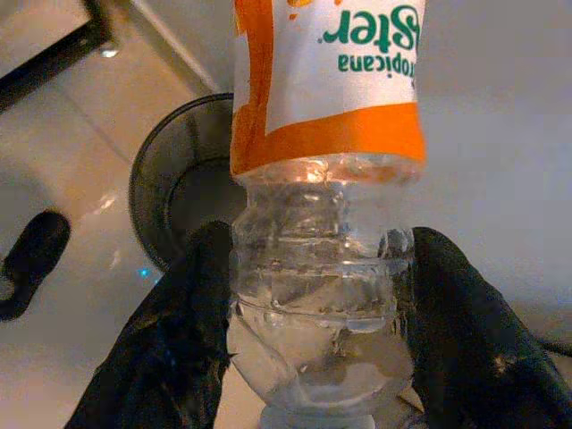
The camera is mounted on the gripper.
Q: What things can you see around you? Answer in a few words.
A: A plastic bottle, dark round bin, black object, tiled floor
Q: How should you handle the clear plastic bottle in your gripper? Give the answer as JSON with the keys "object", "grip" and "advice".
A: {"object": "clear plastic bottle", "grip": "gentle but firm", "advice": "Hold it from both sides without squeezing hard, as thin plastic can dent."}
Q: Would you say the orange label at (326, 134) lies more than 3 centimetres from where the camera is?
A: Yes
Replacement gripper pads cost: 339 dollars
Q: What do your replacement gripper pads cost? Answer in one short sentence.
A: The replacement gripper pads cost 339 dollars.
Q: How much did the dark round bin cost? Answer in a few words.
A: Can't tell from the photo.
